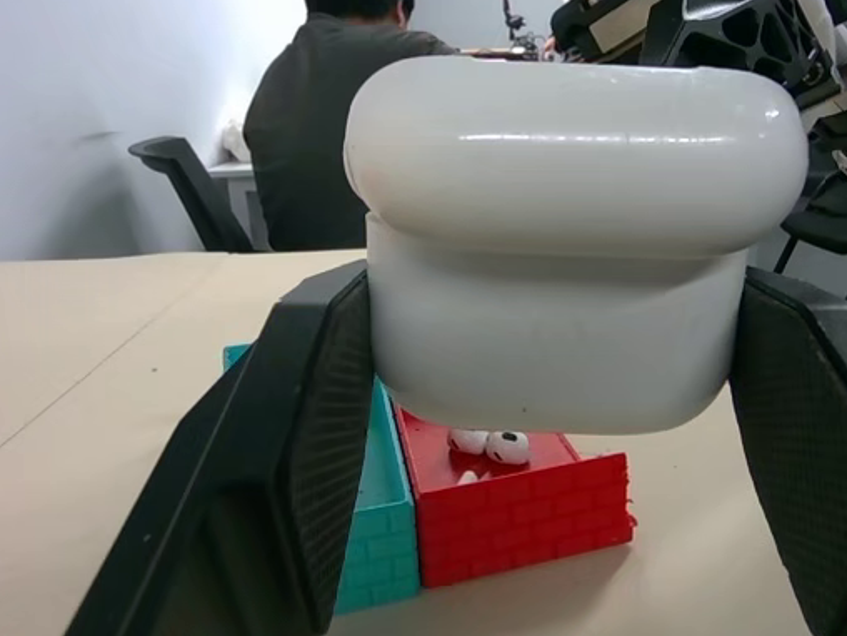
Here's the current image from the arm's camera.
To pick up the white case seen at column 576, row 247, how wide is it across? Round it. Roughly 5 cm
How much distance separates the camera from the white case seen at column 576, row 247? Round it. Roughly 8 cm
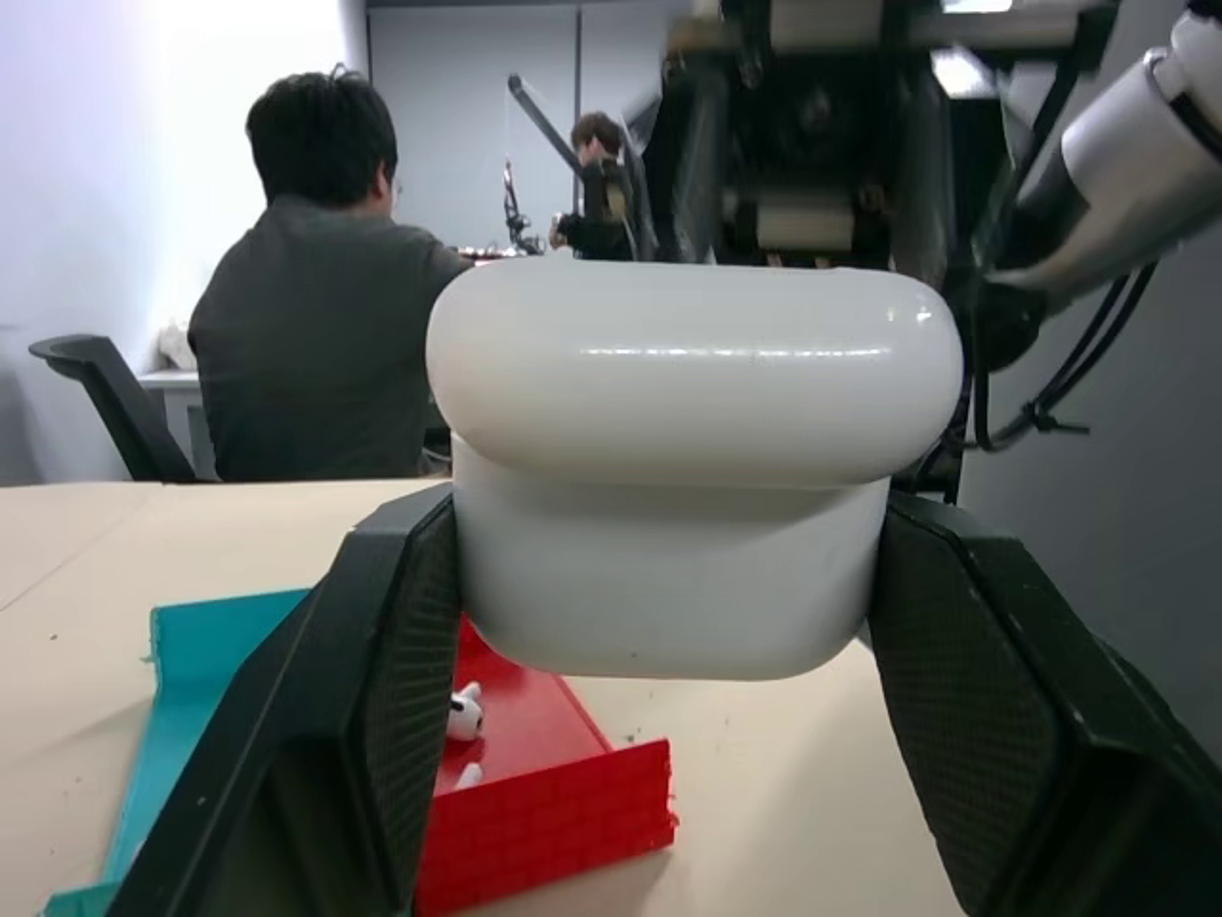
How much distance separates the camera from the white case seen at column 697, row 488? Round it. Roughly 8 cm
